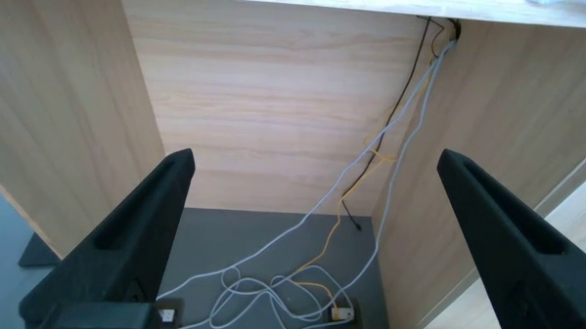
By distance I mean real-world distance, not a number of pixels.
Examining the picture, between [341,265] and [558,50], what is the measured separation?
82.2cm

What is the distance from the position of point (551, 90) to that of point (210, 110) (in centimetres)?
73.7

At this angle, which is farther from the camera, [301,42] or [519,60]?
[301,42]

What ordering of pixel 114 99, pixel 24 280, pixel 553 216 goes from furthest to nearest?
pixel 24 280
pixel 114 99
pixel 553 216

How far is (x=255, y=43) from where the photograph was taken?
2.553 feet

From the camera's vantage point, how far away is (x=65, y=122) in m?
0.555

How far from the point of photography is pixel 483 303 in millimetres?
665

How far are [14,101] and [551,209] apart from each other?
0.747 meters

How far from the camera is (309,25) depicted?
2.453 ft

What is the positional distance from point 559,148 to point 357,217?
0.802 metres

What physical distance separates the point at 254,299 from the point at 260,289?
34 millimetres

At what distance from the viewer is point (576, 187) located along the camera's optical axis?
418mm

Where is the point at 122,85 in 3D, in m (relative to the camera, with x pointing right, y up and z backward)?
(-0.378, 0.175, -0.745)

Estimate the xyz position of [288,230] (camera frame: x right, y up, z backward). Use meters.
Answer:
(-0.016, -0.236, -1.156)

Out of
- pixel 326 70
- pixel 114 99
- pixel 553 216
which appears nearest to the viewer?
pixel 553 216

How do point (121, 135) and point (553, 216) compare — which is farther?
point (121, 135)

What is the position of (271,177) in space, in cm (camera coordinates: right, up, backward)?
(-7.0, -4.5, -108.9)

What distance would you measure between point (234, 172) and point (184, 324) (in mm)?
472

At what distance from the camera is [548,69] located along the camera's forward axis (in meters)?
0.475

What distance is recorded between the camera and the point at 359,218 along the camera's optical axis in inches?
47.47

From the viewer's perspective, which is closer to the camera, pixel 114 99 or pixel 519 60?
pixel 519 60

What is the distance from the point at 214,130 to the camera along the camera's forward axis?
960 mm

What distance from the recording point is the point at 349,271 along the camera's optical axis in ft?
3.531
